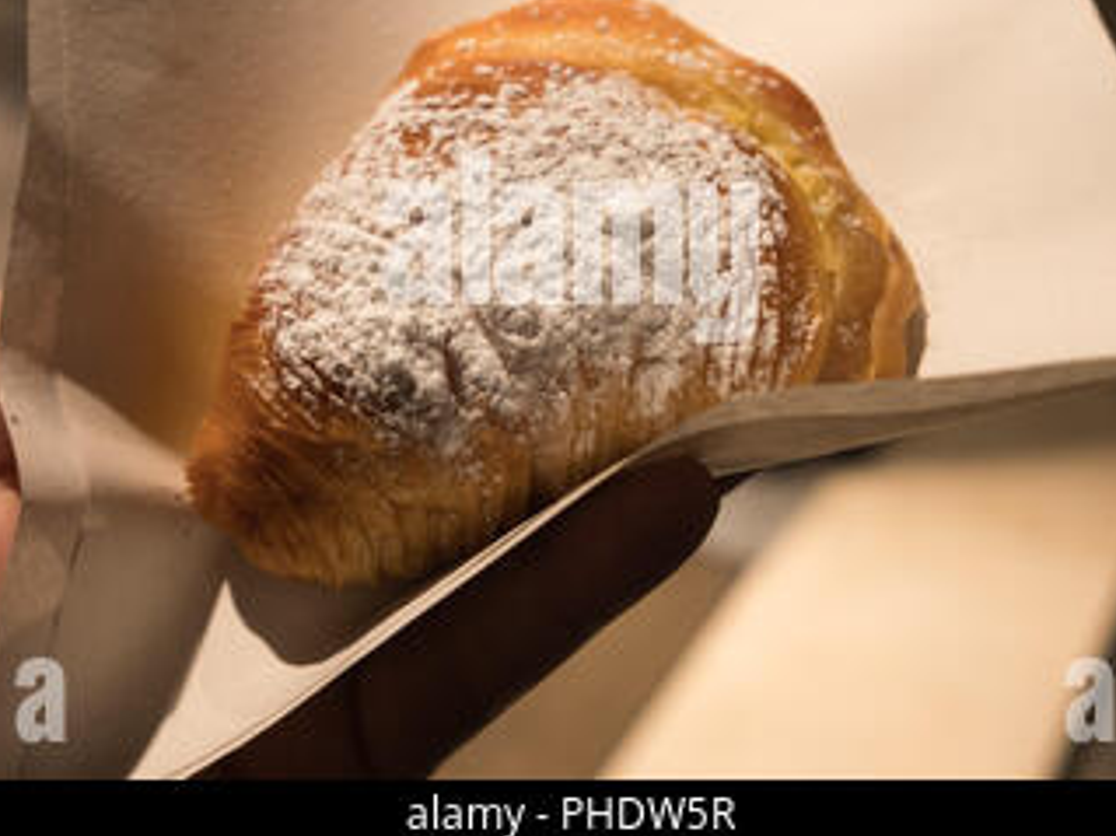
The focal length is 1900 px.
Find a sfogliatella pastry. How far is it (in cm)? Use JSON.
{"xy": [540, 288], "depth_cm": 26.9}
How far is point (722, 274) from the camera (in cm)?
27.6
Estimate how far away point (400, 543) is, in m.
0.279
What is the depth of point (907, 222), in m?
0.303
